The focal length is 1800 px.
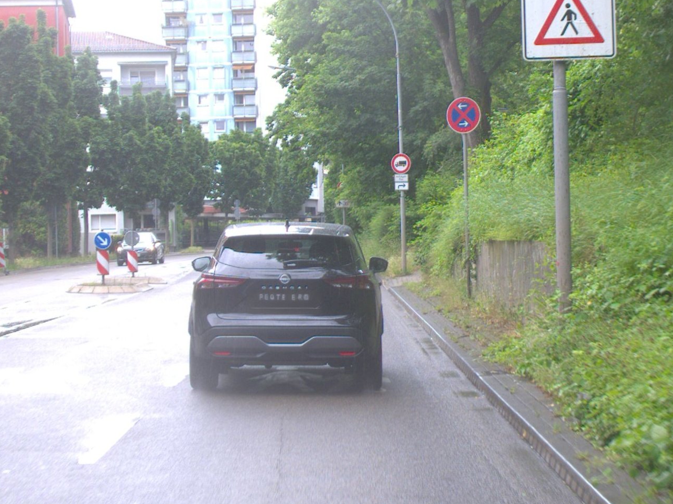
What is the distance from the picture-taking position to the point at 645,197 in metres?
18.7

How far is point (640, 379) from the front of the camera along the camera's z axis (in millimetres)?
11141

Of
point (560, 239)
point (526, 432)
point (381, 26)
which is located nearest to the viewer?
point (526, 432)

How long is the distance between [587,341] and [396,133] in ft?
165

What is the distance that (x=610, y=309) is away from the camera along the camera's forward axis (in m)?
13.6

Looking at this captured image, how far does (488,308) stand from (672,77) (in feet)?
27.1

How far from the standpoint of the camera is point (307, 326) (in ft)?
52.0

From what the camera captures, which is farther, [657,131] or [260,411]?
[657,131]

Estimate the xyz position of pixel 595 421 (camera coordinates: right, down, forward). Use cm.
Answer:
(178, 116, 1242)

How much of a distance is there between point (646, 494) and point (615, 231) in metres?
7.59

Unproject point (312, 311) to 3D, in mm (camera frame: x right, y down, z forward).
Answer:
(-212, 515, 15745)

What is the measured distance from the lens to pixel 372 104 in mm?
62600

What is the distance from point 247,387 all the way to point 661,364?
20.8 feet

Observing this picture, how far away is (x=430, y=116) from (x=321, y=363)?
46381mm

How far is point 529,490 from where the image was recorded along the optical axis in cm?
1062

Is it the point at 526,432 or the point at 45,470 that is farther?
the point at 526,432

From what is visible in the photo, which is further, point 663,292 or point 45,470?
point 663,292

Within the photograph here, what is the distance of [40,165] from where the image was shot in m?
78.6

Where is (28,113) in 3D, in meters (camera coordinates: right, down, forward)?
(-13.46, -6.01, 78.34)

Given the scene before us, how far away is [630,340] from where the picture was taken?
11.5 m

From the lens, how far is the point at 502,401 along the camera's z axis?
16021 millimetres

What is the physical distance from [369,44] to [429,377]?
44.7 m

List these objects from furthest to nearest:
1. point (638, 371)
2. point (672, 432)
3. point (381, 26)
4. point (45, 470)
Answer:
point (381, 26) → point (45, 470) → point (638, 371) → point (672, 432)
